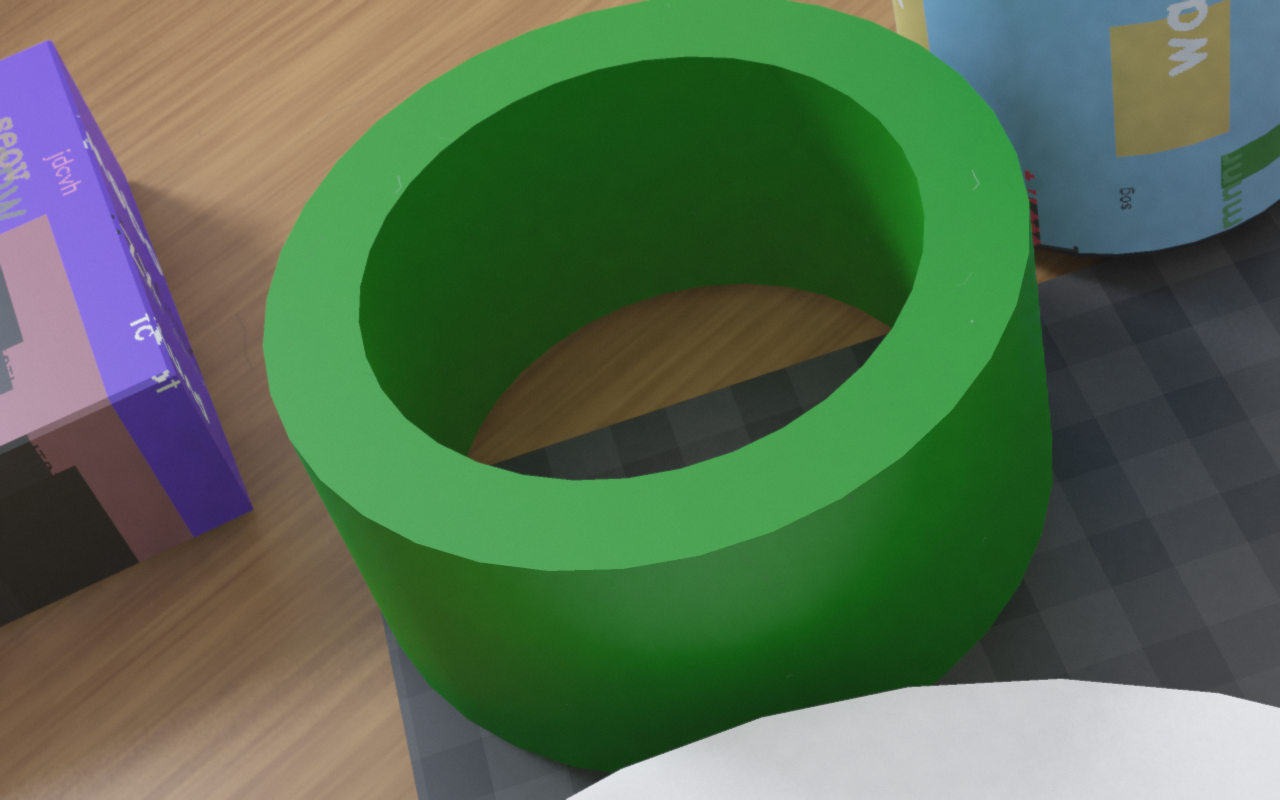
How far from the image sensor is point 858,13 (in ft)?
1.230

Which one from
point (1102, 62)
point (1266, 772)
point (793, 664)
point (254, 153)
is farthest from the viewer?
point (254, 153)

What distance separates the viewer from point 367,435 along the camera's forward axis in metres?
0.266

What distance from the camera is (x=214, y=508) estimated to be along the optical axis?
0.325 meters

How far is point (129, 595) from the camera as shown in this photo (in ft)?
1.061

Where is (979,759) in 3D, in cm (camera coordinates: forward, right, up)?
(25.0, 4.0, -4.3)

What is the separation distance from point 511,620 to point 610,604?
0.048ft

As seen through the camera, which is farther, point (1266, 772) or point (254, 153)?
point (254, 153)

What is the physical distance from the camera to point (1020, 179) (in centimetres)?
27.1

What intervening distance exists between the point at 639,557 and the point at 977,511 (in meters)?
0.048

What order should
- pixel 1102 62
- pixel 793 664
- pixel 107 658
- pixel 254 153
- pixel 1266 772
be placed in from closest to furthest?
pixel 1266 772 → pixel 793 664 → pixel 1102 62 → pixel 107 658 → pixel 254 153

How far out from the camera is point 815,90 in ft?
0.963

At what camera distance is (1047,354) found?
31.4cm

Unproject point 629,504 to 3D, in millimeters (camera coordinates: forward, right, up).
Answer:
(250, -1, -12)

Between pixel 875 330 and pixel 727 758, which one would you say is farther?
pixel 875 330

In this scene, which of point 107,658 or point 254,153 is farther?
point 254,153

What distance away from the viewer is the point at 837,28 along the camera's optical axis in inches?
11.71

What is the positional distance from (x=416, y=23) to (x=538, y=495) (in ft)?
0.559

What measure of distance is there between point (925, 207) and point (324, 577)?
0.109m

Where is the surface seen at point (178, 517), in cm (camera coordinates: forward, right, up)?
(32.3, -7.1, -1.8)

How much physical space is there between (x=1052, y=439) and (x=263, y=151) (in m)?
0.160

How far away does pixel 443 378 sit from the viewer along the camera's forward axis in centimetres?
31.4

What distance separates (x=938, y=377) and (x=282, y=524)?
11.9 cm
